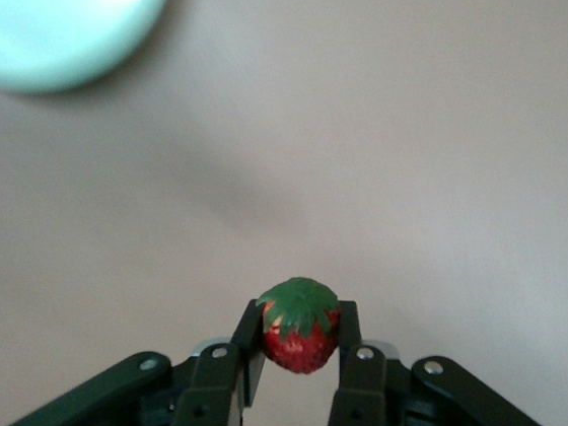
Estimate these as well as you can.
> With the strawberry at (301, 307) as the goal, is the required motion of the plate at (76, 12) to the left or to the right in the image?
right
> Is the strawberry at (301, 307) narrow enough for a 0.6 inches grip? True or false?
false
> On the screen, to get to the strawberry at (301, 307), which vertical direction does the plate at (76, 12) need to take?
down
